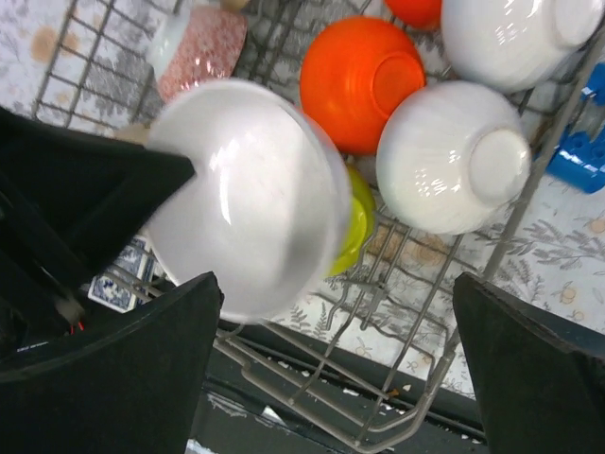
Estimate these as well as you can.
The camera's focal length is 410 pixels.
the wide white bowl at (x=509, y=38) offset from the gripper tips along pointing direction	18.9 centimeters
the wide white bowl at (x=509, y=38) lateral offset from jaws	11.5 centimeters to the right
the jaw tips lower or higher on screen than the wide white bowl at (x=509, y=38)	Lower
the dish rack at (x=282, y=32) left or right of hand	Left
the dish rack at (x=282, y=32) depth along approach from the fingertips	34.7 centimeters
